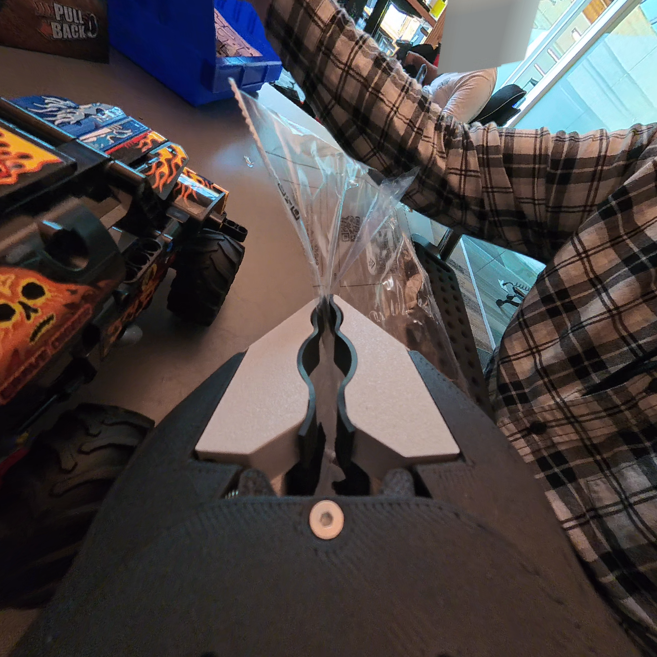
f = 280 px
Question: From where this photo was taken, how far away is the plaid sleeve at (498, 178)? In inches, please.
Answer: 14 inches.

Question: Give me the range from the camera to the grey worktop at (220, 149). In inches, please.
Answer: 12 inches.

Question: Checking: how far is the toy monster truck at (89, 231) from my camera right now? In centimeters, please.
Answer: 7 centimeters.

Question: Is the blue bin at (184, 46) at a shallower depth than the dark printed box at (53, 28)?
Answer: No.

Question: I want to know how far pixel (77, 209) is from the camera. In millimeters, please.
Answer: 65 millimeters.

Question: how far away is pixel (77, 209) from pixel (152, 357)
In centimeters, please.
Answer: 11 centimeters.

